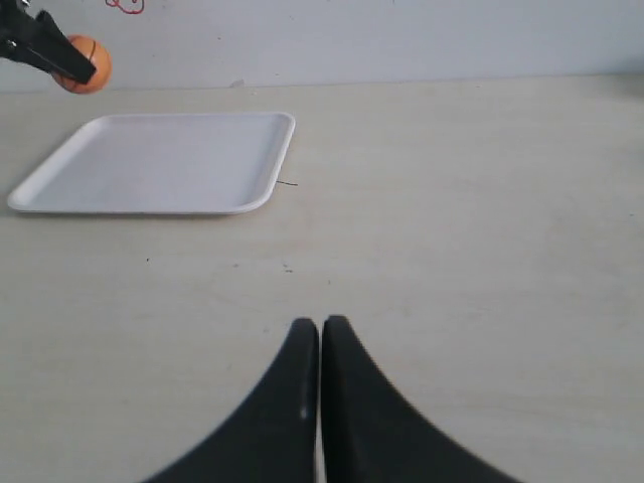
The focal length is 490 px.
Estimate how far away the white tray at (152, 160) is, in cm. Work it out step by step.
Actual size: about 25.5 cm
Edges: (41, 163), (282, 163)
Apparent size = 282 - 41 = 241 px
Distance = focal length * actual size / apparent size = 490 * 25.5 / 241 = 51.8 cm
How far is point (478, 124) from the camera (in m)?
0.539
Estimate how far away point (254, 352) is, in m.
0.318
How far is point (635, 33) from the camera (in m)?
0.590
